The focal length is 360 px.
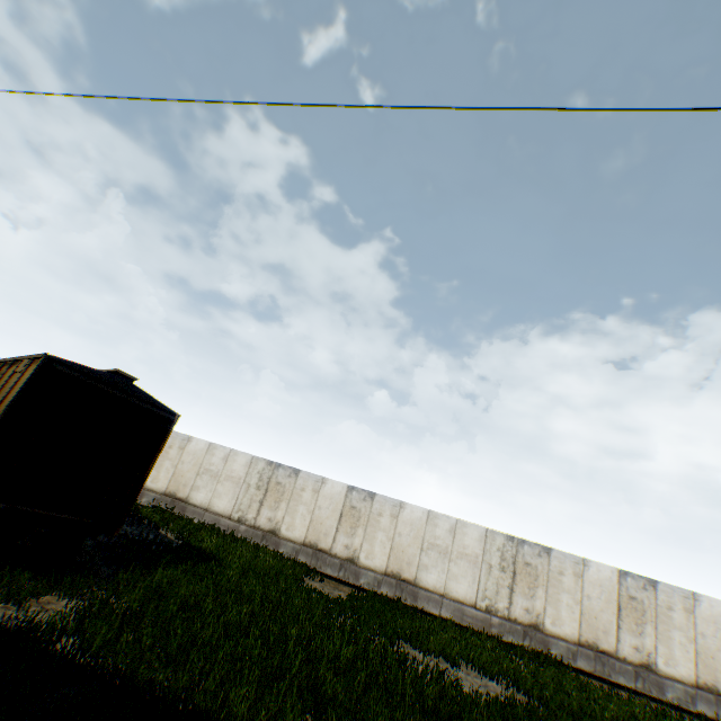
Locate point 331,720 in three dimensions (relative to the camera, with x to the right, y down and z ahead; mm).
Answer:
(-465, 5823, 5832)

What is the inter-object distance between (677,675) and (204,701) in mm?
16444

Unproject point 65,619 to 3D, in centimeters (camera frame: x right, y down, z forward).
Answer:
(-488, 428, 597)

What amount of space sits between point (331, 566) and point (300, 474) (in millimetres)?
4042

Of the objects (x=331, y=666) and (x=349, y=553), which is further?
(x=349, y=553)

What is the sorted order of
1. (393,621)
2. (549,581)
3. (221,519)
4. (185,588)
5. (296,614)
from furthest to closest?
(221,519), (549,581), (393,621), (296,614), (185,588)

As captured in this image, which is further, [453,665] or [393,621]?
[393,621]

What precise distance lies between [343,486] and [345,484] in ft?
0.38

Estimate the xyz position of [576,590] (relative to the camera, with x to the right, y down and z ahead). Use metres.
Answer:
(8.25, 8.81, 13.78)

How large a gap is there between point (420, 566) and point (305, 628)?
24.1 ft

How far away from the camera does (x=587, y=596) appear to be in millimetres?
13672

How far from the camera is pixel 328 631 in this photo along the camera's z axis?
9023mm

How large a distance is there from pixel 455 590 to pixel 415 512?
322 centimetres

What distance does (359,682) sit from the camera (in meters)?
6.82

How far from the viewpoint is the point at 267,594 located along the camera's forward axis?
9.77 meters

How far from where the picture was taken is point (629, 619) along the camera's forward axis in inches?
522

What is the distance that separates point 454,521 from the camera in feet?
50.0

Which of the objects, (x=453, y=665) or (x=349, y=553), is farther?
(x=349, y=553)

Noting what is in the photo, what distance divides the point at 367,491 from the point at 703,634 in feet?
42.4

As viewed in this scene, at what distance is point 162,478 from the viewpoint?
58.0ft

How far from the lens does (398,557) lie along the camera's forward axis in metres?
15.0

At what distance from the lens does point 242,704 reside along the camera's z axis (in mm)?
5035

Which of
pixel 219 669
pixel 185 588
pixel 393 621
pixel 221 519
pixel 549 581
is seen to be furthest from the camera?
pixel 221 519
